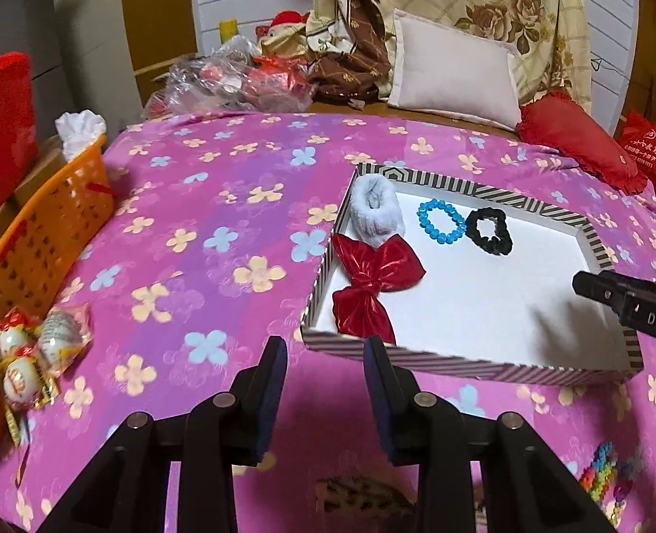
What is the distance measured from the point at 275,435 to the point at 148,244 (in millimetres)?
264

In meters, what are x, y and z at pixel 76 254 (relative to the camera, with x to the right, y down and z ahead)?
(-0.343, -0.018, 0.292)

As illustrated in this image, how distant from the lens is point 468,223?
302 mm

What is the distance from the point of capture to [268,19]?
0.728 m

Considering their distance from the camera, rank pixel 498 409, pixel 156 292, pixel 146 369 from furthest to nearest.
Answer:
1. pixel 156 292
2. pixel 146 369
3. pixel 498 409

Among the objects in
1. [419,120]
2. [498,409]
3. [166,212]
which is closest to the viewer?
[498,409]

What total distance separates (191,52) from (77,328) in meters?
1.092

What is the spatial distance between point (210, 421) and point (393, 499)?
5.10 inches

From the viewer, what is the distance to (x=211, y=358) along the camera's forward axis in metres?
0.215

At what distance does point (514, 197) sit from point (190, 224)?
1.315 ft

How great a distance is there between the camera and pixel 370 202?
0.270m

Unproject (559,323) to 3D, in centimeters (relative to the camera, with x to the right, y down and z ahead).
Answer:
(23.3, 5.7, 22.4)

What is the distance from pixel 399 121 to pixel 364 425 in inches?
21.65

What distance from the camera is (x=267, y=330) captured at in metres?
0.234

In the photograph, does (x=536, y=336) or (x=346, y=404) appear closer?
(x=346, y=404)

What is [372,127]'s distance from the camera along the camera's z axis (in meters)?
0.512

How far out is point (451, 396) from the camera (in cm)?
19.2

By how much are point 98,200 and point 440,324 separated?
1.470ft

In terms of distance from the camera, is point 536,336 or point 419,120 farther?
point 419,120

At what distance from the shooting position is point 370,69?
640 millimetres

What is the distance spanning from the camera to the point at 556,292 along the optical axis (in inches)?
9.76

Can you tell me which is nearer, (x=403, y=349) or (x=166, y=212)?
(x=403, y=349)

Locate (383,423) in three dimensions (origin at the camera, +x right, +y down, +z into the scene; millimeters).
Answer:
(16, 45, 76)
